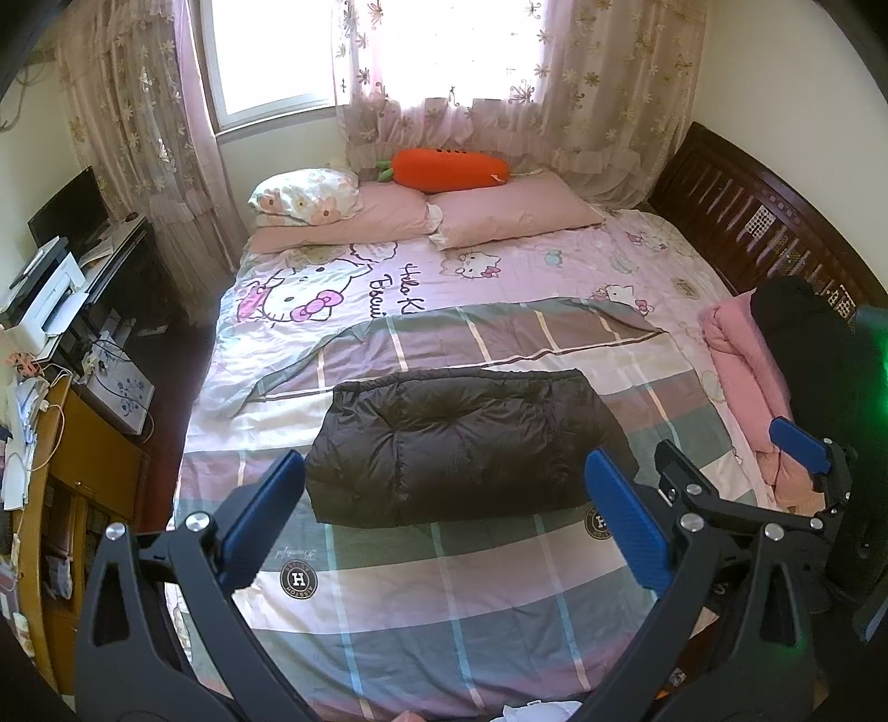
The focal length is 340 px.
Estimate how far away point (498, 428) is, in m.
0.588
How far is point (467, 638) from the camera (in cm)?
46.8
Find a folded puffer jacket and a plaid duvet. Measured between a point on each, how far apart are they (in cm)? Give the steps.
Folded puffer jacket: pixel (467, 445), depth ≈ 57.0 cm
Plaid duvet: pixel (444, 600), depth ≈ 51.9 cm
Offset in the image plane ≈ 30.9 cm
Depth offset = 57.0 − 51.9 = 5.1 cm
Total distance = √(offset in the image plane² + depth offset²) = √(30.9² + 5.1²) = 31.3 cm
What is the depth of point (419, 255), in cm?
112.5
